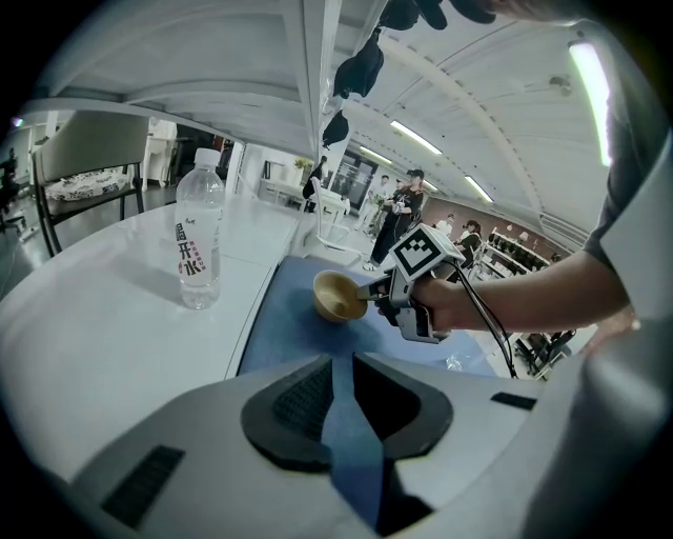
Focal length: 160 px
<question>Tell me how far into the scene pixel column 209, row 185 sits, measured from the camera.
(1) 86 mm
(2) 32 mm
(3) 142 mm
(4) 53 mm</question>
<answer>3</answer>
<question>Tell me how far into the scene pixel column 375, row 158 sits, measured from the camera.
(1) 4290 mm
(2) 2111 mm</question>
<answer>1</answer>
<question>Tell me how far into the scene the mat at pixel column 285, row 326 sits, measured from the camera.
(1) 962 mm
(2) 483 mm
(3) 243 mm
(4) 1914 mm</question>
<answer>3</answer>
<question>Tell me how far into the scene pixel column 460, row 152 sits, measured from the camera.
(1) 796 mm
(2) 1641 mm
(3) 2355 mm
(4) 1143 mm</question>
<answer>3</answer>
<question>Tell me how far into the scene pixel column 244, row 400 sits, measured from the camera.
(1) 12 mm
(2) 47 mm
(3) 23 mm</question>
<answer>2</answer>
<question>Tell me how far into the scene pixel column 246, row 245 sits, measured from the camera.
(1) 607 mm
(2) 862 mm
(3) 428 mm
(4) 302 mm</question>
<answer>3</answer>
